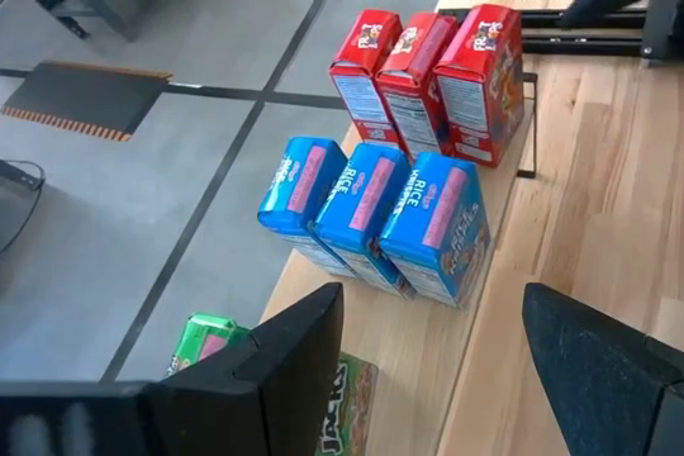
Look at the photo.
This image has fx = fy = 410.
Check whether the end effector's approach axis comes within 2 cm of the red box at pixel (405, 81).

No.

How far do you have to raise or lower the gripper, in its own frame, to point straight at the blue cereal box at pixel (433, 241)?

The gripper should go 1.3 in down.

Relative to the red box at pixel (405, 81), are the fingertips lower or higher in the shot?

The fingertips are lower in the shot.

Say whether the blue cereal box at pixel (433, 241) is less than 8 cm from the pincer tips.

No.

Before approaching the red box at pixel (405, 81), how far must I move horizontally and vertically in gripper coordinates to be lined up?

Shift 0.3 in left and 2.2 in up.

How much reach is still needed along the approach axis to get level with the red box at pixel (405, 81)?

9.3 in or so.

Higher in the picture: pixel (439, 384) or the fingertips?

In the picture, the fingertips appear higher than pixel (439, 384).

